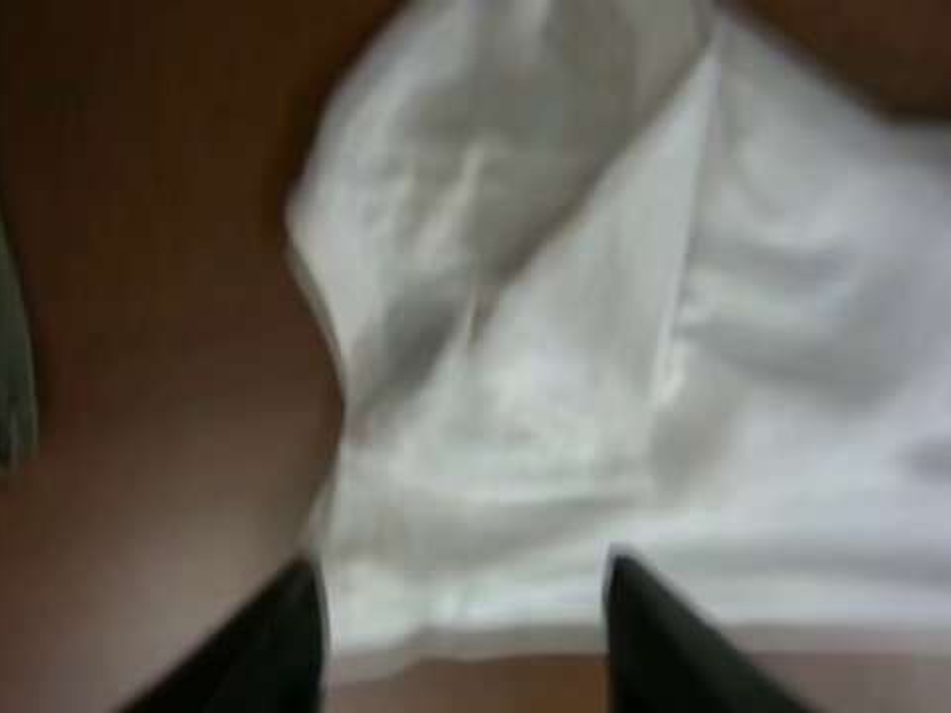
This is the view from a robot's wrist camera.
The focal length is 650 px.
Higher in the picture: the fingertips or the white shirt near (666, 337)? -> the white shirt near (666, 337)
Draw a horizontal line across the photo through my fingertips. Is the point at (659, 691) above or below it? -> below
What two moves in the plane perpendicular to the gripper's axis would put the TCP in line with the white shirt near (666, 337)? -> right 7.5 centimeters and down 2.8 centimeters
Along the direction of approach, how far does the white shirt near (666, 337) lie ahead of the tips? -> 15.1 centimeters
